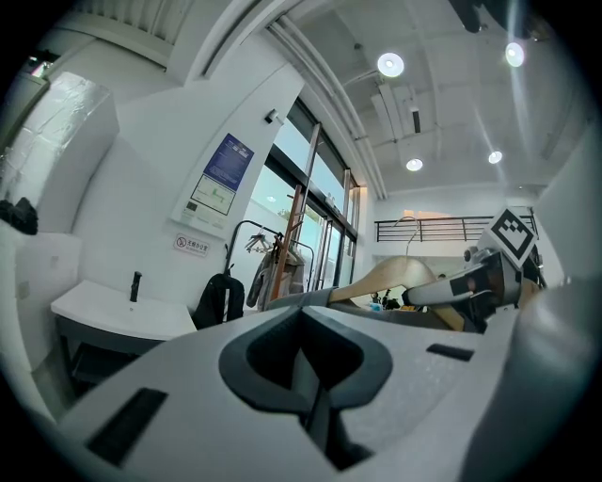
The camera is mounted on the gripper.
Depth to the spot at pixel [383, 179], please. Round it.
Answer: The spot at pixel [383, 179] is at a depth of 17 ft.
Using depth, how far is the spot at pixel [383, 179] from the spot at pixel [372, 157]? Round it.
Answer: The spot at pixel [372, 157] lies at a distance from the spot at pixel [383, 179] of about 6 ft.
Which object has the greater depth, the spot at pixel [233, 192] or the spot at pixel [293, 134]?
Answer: In this photo, of the spot at pixel [233, 192] and the spot at pixel [293, 134], the more distant one is the spot at pixel [293, 134].
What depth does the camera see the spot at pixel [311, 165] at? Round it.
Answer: The spot at pixel [311, 165] appears at a camera distance of 8 ft.
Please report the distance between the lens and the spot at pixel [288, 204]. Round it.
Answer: The distance between the camera and the spot at pixel [288, 204] comes out to 7 ft.
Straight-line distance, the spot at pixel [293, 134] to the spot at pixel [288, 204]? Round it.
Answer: In the real scene, the spot at pixel [293, 134] and the spot at pixel [288, 204] are separated by 5 ft, point to point.
